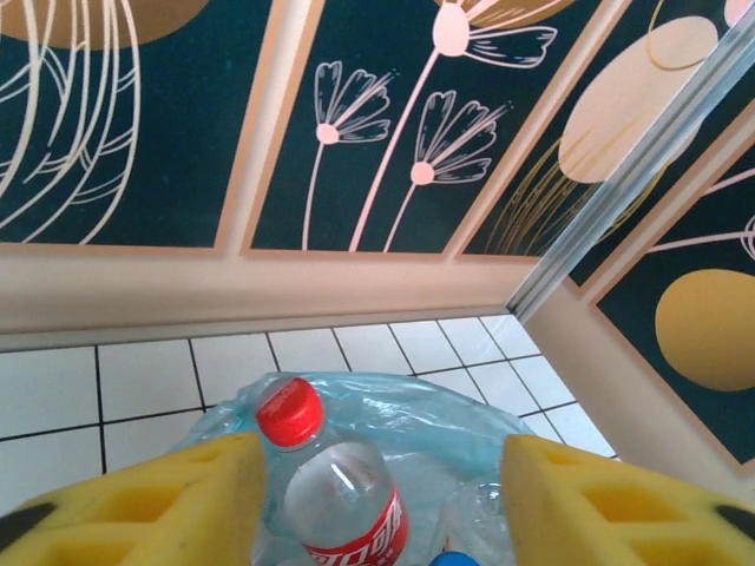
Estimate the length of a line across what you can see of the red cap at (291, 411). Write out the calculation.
Actual span ≈ 3.0 cm
Opposite edges: (260, 427), (319, 397)
Span in pixels = √((319 - 260)² + (427 - 397)²) = 66 px
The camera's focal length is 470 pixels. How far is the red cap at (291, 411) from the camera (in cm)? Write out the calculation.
Depth = focal length · actual span / span in pixels = 470 · 3.0 / 66 = 21.4 cm
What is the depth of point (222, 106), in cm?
42.6
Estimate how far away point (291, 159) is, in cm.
49.8
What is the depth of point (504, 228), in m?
0.754
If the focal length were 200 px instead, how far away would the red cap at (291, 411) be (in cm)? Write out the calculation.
Depth = focal length · actual span / span in pixels = 200 · 3.0 / 66 = 9.1 cm
